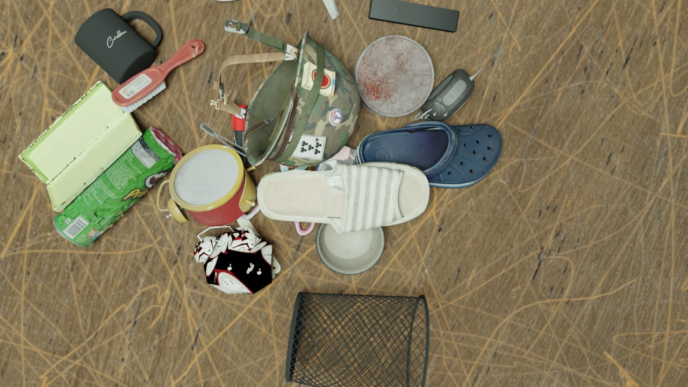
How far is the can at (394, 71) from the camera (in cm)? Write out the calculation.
Endpoints: (394, 35), (394, 117)
True size ≈ 13.6 cm
Size in pixels = 117 - 35 = 82 px
Focal length ≈ 490 px
Depth = focal length × true size / size in pixels = 490 × 13.6 / 82 = 81.3 cm
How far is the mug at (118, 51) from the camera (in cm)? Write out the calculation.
Endpoints: (91, 14), (149, 67)
True size ≈ 12.2 cm
Size in pixels = √((149 - 91)² + (67 - 14)²) = 79 px
Depth = focal length × true size / size in pixels = 490 × 12.2 / 79 = 75.7 cm
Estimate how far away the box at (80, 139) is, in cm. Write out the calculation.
Endpoints: (48, 195), (133, 118)
True size ≈ 18.6 cm
Size in pixels = √((133 - 48)² + (195 - 118)²) = 115 px
Depth = focal length × true size / size in pixels = 490 × 18.6 / 115 = 79.3 cm
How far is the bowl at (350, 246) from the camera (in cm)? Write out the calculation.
Endpoints: (316, 247), (384, 247)
True size ≈ 11.7 cm
Size in pixels = 384 - 316 = 68 px
Depth = focal length × true size / size in pixels = 490 × 11.7 / 68 = 84.3 cm
